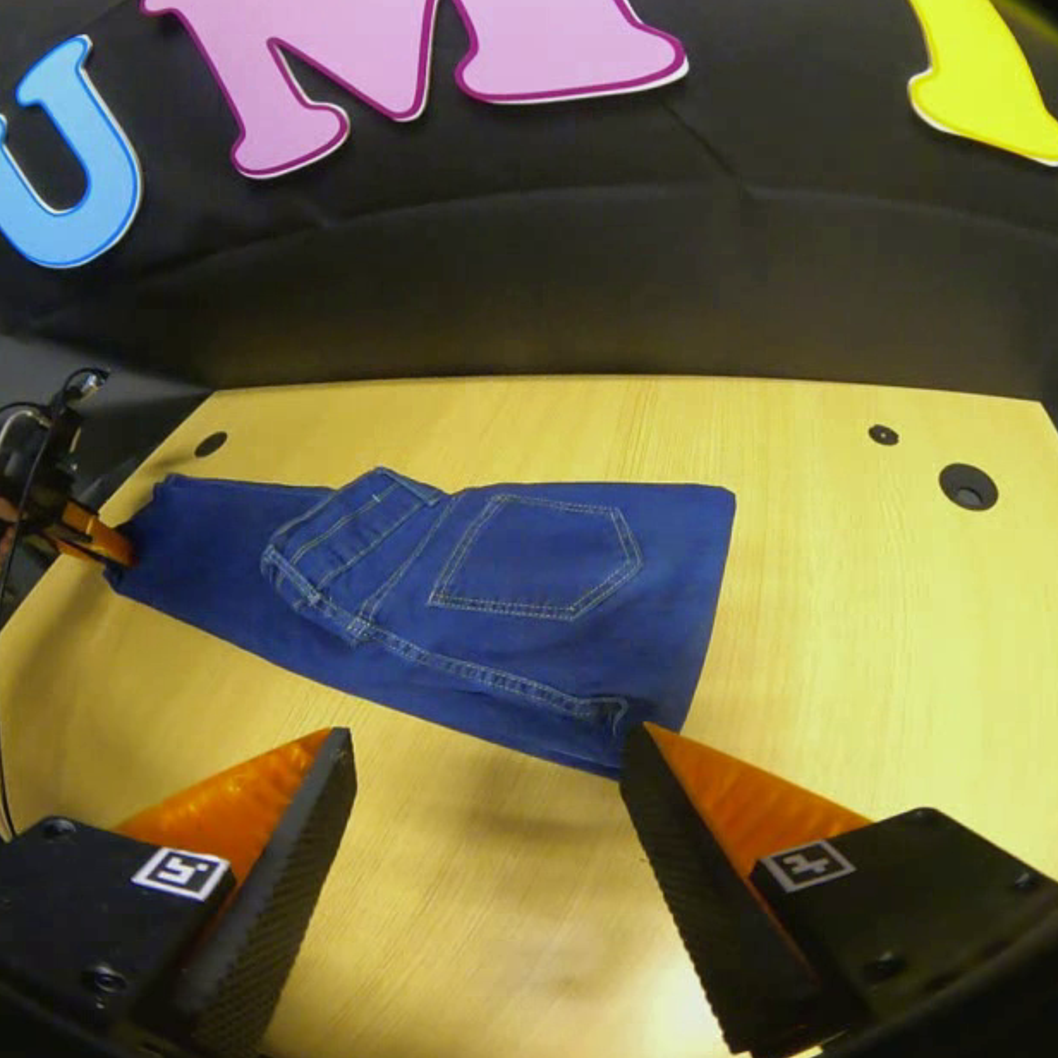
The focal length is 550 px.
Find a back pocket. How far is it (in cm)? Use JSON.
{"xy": [535, 557], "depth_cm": 36.7}
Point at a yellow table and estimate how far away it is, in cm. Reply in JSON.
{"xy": [912, 643], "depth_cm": 24.0}
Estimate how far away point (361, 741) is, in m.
0.317
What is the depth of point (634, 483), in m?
0.426
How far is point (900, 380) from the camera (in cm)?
38.4
